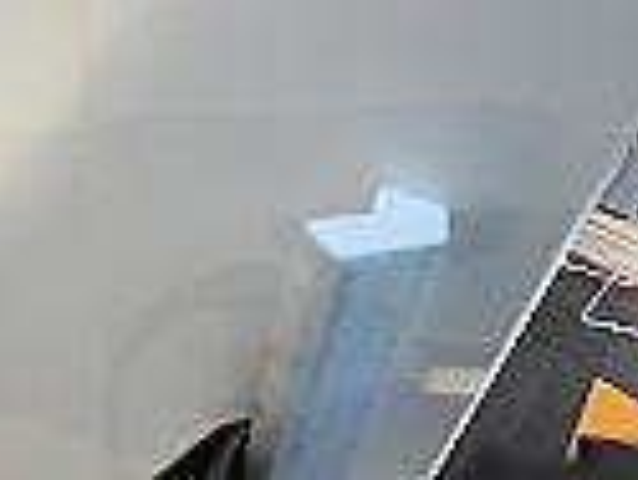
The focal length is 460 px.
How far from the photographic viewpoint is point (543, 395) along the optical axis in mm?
1612

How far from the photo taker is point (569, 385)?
1.70 metres

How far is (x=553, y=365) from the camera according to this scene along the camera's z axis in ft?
5.82

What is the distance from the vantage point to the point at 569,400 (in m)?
1.62

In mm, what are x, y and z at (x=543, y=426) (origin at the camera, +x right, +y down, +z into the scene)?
(750, 623, 1488)

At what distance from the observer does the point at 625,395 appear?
5.666ft

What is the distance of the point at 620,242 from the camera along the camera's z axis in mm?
2983

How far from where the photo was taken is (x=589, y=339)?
1.98 m

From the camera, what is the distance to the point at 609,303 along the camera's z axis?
2304mm

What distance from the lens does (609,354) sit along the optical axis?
6.324 ft

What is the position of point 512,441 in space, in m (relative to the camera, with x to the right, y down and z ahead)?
(0.607, 0.632, 1.397)
